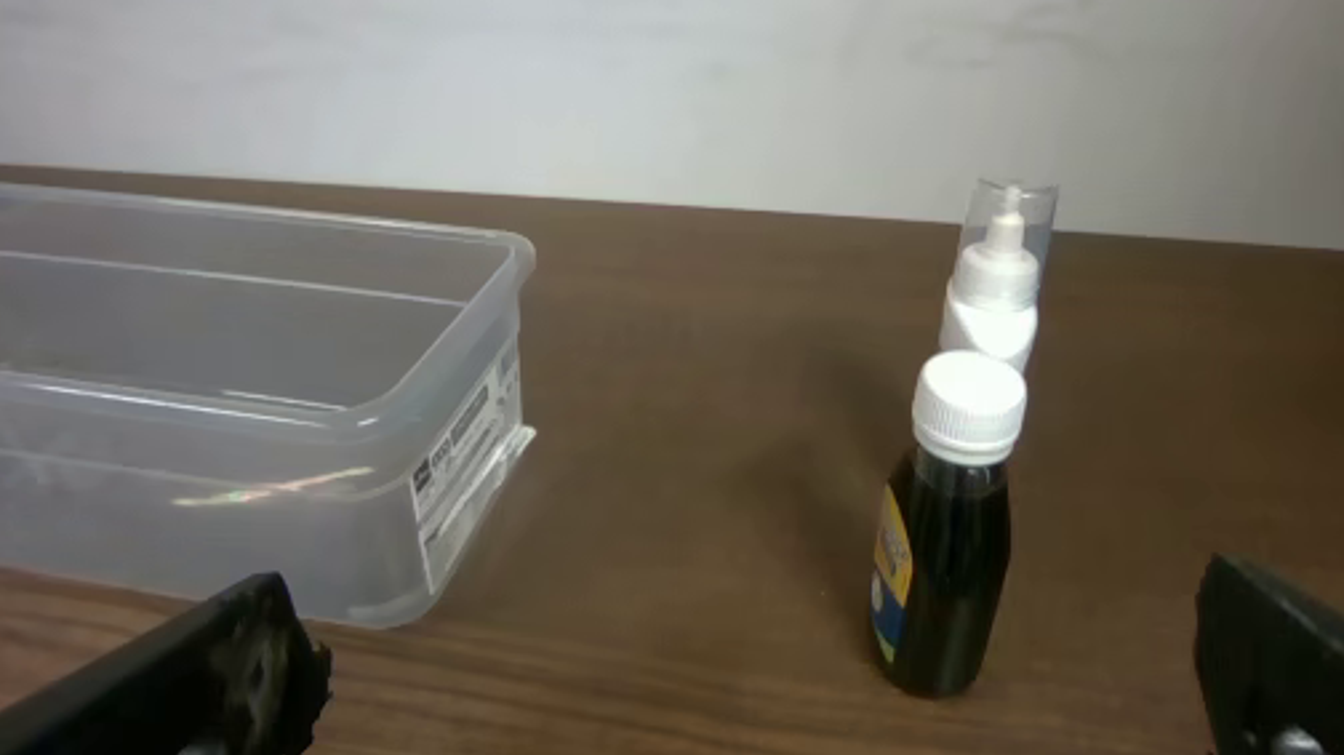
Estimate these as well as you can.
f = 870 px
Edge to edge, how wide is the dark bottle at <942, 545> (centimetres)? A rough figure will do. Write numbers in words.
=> four centimetres
